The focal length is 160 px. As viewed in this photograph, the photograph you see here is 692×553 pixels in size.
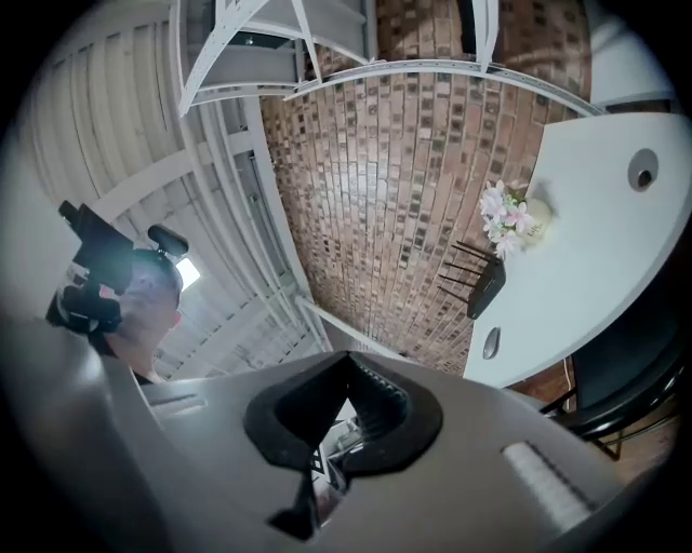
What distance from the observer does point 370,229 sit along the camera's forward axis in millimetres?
1026

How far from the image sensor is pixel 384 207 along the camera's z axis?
873 mm

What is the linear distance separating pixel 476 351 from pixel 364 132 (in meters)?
1.07

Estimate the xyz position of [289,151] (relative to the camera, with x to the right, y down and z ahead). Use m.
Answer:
(-0.438, -0.856, 0.980)

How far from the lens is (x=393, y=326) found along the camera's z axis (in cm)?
158.5

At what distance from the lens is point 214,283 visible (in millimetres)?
1633

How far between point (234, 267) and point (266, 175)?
1.19 metres

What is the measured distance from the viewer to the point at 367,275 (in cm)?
133.7

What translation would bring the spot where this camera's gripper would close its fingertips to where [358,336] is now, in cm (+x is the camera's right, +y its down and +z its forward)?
(10.2, 71.8, 173.5)

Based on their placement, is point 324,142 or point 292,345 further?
point 292,345

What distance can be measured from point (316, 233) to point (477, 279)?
1237 mm

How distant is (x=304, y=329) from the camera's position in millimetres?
3634

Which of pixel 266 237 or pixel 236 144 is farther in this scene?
pixel 266 237

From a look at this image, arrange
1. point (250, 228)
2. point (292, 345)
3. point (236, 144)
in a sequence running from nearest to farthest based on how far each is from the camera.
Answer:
point (236, 144) → point (250, 228) → point (292, 345)

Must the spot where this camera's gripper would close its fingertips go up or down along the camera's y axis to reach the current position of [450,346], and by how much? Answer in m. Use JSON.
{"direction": "down", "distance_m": 0.608}

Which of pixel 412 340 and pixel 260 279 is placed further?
pixel 260 279

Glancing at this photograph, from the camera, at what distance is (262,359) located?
8.787 ft

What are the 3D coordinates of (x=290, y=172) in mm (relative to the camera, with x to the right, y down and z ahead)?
(-461, -759, 1105)

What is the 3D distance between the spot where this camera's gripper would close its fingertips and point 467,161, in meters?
0.79

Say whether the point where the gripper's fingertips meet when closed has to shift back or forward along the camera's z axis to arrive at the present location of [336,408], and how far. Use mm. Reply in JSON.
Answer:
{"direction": "back", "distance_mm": 18}

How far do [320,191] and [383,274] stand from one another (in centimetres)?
75.3

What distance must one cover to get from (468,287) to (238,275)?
2.39 meters

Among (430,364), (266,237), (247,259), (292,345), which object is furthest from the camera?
(292,345)

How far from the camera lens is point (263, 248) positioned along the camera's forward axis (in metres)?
1.62

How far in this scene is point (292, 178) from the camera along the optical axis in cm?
114.0

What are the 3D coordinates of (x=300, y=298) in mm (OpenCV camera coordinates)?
(-733, 404, 2309)

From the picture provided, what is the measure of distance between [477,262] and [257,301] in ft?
8.31
